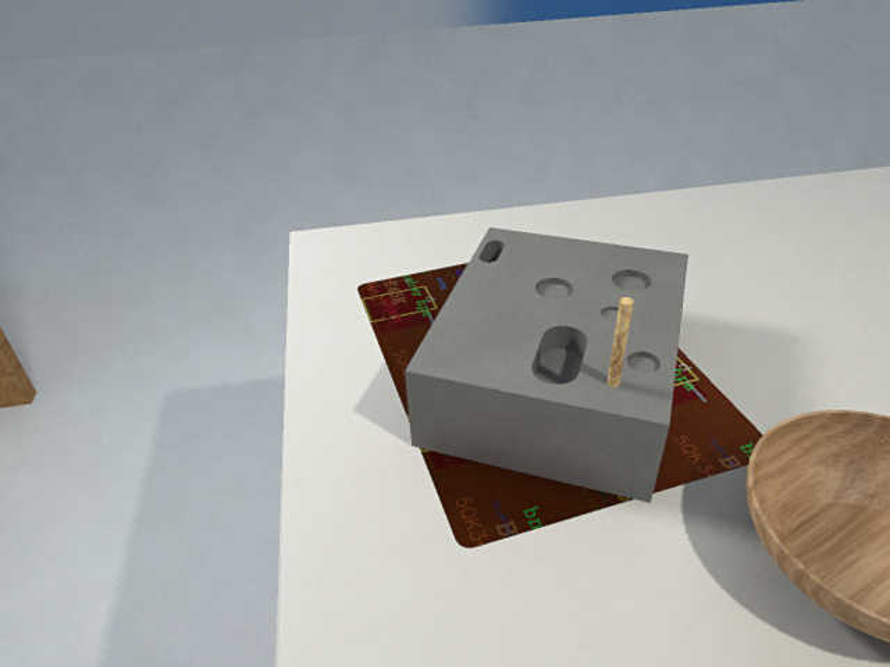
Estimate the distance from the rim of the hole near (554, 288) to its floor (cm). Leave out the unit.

0.6

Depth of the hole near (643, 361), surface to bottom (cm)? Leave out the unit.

0.5

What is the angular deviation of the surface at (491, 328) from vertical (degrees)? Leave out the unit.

90

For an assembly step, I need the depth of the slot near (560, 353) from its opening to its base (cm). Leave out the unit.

2.1

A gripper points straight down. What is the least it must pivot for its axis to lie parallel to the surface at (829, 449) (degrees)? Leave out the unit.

36

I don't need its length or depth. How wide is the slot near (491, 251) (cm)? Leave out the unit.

1.6

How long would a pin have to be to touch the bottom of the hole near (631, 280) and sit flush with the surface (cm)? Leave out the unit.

0.6

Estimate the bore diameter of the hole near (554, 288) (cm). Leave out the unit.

2.9

